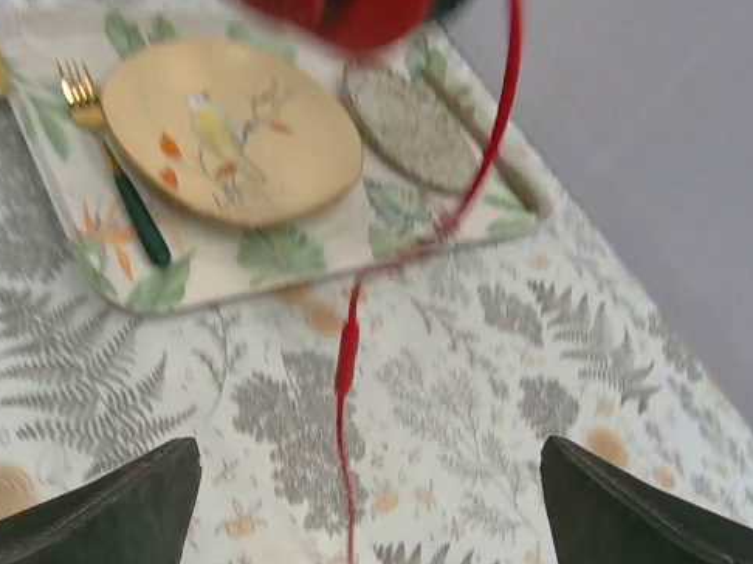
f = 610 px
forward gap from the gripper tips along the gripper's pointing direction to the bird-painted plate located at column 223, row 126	0.390 meters
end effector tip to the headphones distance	0.110 meters
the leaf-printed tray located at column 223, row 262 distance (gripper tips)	0.327 meters
